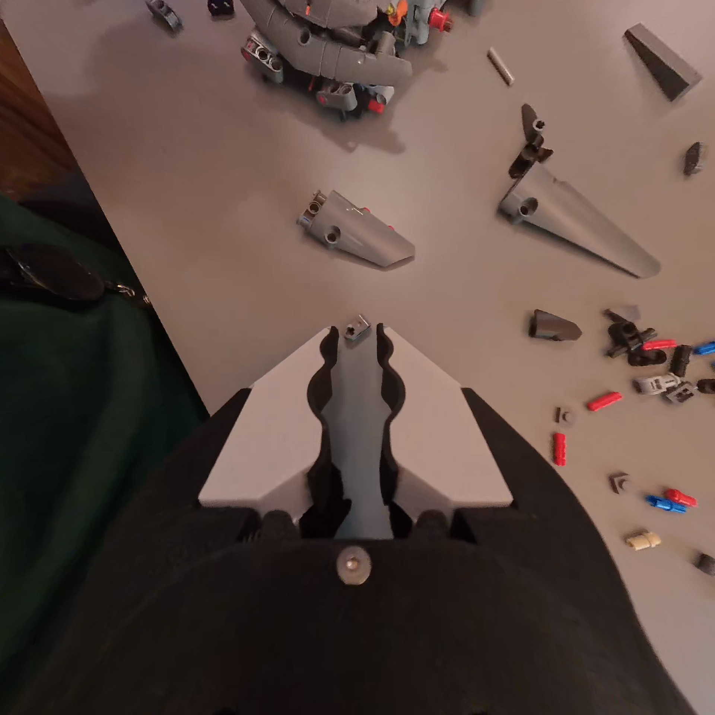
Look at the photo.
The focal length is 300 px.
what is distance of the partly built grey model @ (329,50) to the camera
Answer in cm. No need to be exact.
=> about 15 cm
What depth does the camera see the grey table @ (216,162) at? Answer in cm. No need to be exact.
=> about 18 cm
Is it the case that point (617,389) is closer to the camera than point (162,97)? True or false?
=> true
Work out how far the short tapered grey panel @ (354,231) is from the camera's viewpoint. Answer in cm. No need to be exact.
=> about 16 cm
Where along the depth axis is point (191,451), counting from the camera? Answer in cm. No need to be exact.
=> about 7 cm
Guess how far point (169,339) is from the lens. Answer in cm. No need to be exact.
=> about 18 cm
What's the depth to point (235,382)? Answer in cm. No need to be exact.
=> about 17 cm
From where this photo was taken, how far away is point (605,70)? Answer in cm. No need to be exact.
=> about 17 cm
